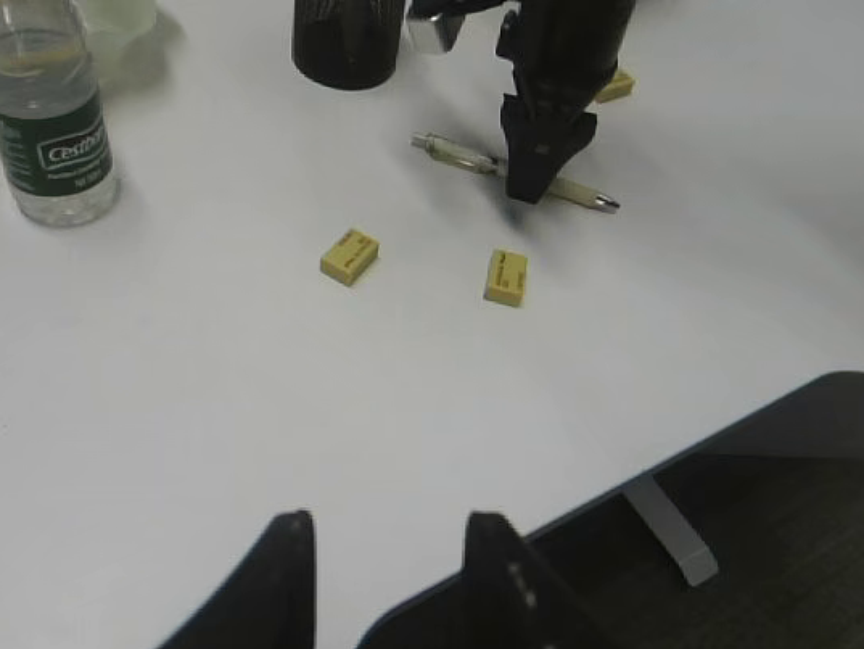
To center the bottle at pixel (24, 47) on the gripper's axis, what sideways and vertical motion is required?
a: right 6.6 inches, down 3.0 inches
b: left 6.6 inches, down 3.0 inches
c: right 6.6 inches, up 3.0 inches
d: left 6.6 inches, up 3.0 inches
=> d
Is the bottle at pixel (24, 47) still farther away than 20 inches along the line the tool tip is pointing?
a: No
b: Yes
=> a
